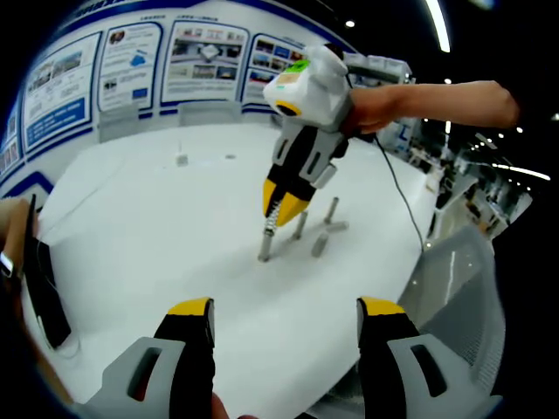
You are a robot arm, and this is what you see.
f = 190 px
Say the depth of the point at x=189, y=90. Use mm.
1539
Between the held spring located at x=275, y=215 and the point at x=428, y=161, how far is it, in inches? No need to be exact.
230
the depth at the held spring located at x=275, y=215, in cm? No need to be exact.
23
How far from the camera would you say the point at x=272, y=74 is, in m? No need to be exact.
2.00
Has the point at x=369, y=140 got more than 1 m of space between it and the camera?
yes
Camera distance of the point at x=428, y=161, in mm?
3978
